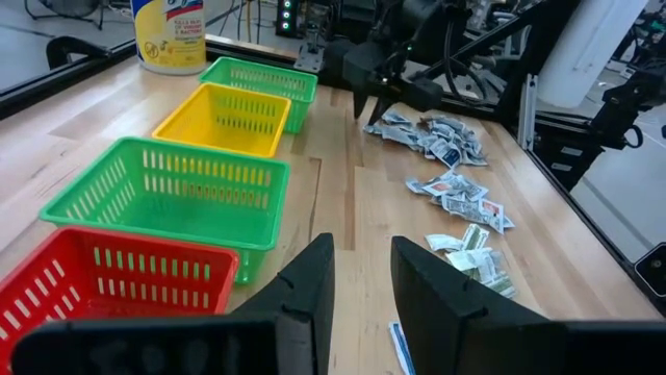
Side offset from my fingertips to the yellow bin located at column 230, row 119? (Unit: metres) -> From here, 0.15 m to the left.
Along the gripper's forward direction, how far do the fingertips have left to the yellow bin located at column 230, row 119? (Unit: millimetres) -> Looks like 353 mm.
